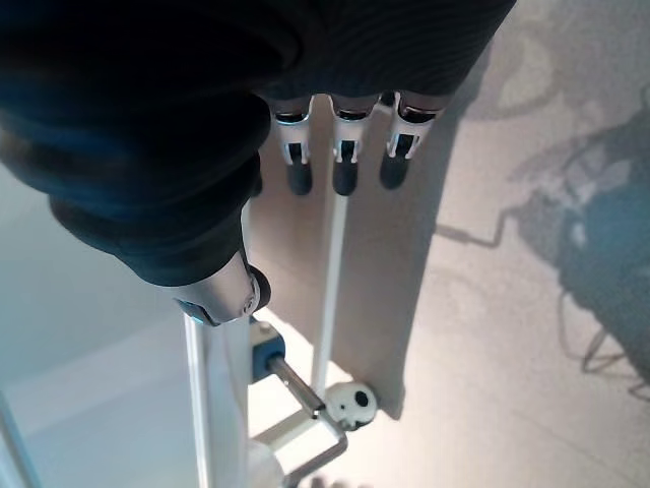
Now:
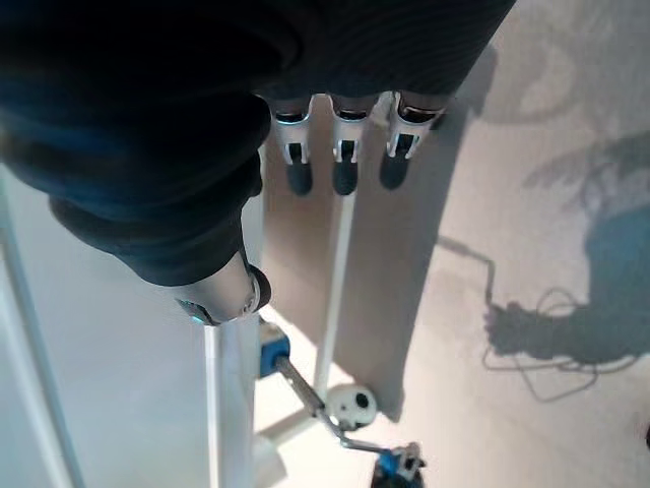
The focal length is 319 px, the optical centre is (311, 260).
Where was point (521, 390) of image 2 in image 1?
[527, 382]
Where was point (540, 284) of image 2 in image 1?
[544, 271]
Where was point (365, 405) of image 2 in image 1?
[365, 403]
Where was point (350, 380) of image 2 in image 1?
[349, 379]
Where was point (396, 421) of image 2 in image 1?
[397, 418]
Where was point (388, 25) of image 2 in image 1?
on the gripper
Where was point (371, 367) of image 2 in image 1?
[370, 364]
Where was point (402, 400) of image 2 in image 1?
[403, 396]
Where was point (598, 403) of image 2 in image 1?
[608, 391]
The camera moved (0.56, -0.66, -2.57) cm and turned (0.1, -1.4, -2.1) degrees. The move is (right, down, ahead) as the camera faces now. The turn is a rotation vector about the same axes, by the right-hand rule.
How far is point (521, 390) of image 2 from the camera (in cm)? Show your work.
Same point in image 1: (527, 382)
Lens distortion: small
Without the rotation = (527, 382) rotated by (-0.1, 1.4, 2.1) degrees = (534, 393)
Parallax in x = 534 − 521 = 13 px
Pixels from centre = 534 − 311 = 223 px
Depth = (focal length × move right − pixels from centre × move ahead) / parallax = (319 × 0.56 − 223 × (-2.57)) / 13 = (178.64 − (-573.11)) / 13 = 751.75 / 13 = 57.8 cm
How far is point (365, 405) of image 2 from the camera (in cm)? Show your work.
Same point in image 1: (365, 403)
Lens distortion: small
Without the rotation = (365, 403) rotated by (-0.1, 1.4, 2.1) degrees = (368, 406)
Parallax in x = 368 − 365 = 3 px, too small to triangulate
Depth ≈ 90.4 cm
